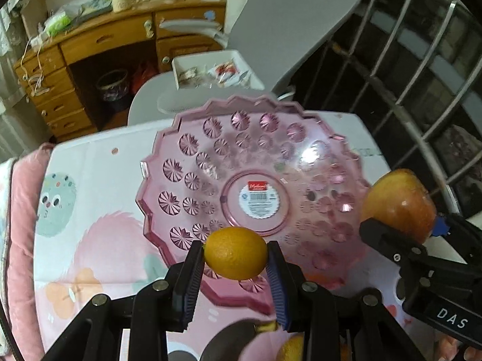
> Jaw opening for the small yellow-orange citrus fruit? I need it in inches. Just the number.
1.3
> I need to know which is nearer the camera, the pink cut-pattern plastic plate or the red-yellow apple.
red-yellow apple
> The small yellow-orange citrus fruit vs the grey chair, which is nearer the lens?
small yellow-orange citrus fruit
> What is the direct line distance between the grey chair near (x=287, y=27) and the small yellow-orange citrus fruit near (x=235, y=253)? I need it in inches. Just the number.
21.2
